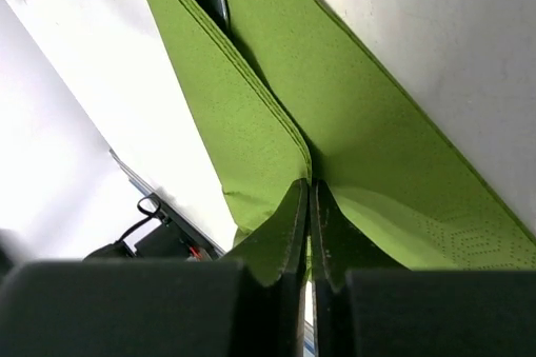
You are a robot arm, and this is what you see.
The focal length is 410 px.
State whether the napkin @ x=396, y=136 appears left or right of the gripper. right
